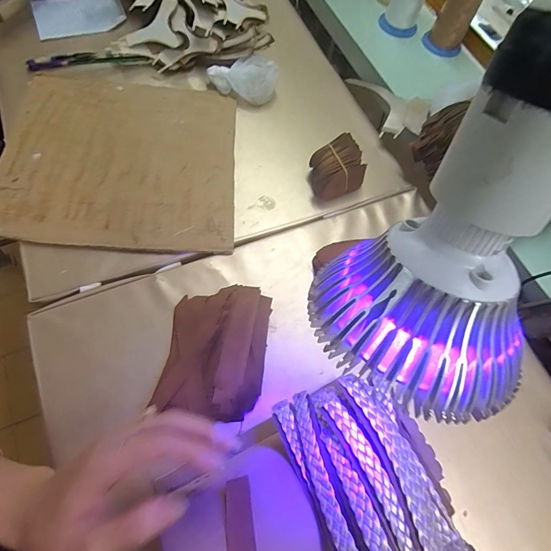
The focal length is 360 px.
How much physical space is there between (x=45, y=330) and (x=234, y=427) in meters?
0.225

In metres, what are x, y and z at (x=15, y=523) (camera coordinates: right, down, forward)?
(-0.164, 0.156, 0.226)

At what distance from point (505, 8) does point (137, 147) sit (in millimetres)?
689

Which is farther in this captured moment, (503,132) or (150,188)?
(150,188)

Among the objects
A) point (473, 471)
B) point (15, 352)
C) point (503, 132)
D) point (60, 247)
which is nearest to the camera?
point (503, 132)

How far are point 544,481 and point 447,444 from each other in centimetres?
11.0

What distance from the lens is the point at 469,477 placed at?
1.210ft

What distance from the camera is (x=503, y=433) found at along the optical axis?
38.7 cm

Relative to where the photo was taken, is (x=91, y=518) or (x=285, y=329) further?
(x=285, y=329)

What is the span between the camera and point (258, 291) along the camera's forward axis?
0.413m

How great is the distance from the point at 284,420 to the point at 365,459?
3.03 inches

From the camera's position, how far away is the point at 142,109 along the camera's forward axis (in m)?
0.531

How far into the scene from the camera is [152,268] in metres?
0.436

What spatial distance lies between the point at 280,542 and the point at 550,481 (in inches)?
12.54

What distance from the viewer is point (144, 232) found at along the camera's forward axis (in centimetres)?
44.4

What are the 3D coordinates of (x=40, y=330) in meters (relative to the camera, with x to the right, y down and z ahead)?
(-0.248, 0.058, 0.378)

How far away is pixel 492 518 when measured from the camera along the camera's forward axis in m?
0.357

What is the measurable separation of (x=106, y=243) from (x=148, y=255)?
5.2 cm

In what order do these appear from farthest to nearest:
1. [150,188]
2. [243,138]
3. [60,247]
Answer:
[243,138]
[150,188]
[60,247]

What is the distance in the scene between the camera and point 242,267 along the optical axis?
1.446 ft

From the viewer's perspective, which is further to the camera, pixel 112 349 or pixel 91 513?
pixel 112 349

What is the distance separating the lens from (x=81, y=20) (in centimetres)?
57.0

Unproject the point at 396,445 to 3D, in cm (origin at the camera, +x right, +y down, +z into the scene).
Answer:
(8.2, 11.5, 24.2)
